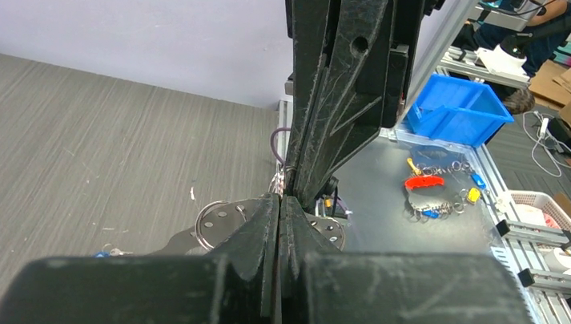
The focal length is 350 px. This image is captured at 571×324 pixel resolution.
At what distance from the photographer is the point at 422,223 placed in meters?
0.719

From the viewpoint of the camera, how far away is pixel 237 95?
2.798ft

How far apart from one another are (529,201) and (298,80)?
191.1 centimetres

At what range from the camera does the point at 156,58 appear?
2.567ft

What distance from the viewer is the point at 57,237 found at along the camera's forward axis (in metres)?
0.522

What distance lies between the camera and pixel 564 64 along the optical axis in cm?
341.8

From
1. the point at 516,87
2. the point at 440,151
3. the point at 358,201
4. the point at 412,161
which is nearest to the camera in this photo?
the point at 358,201

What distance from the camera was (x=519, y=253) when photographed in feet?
2.391

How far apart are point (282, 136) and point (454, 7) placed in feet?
1.412

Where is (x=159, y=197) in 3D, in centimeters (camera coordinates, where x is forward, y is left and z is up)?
(61.1, 22.3, -6.3)

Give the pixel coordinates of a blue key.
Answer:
(102, 253)

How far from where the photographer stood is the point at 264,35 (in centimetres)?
74.0

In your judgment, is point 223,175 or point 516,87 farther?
point 516,87

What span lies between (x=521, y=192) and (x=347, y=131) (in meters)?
1.884

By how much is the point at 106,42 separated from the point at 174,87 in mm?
171

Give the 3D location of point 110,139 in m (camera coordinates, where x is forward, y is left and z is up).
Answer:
(0.670, 0.343, 0.045)

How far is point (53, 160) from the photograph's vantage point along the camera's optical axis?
607 millimetres

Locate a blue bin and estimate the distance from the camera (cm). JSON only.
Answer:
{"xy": [456, 111], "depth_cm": 85.4}

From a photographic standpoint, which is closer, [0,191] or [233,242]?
[233,242]
